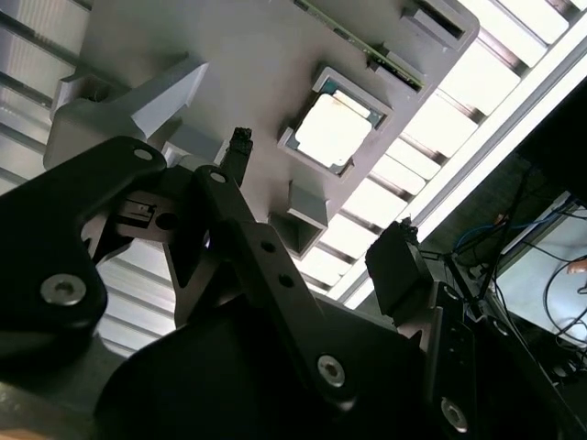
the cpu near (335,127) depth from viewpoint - 25 cm
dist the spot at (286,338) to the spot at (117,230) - 6 cm
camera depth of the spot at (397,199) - 31 cm
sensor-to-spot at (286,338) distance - 7 cm
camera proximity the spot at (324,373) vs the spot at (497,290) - the spot at (324,373)
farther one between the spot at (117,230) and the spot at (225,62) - the spot at (225,62)
